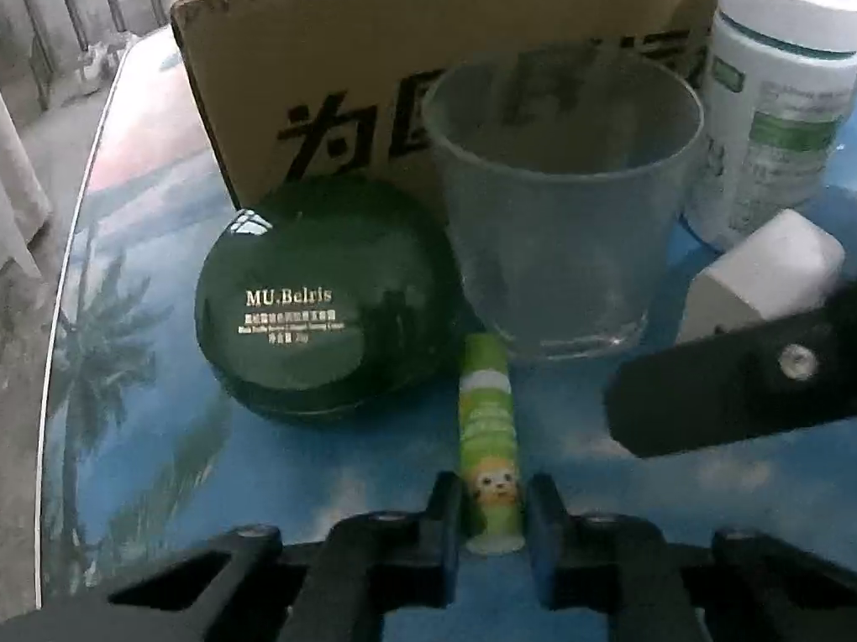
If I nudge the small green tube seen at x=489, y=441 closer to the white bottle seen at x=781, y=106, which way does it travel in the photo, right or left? Right
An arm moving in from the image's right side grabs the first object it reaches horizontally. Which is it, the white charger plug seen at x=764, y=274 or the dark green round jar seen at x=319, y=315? The white charger plug
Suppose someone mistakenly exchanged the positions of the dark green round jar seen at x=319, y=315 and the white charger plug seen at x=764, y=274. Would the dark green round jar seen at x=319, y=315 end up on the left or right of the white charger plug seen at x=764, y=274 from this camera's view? Right
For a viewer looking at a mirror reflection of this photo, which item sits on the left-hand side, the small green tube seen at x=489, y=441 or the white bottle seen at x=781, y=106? The white bottle
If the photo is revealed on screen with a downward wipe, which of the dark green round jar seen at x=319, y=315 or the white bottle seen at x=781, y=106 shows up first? The white bottle
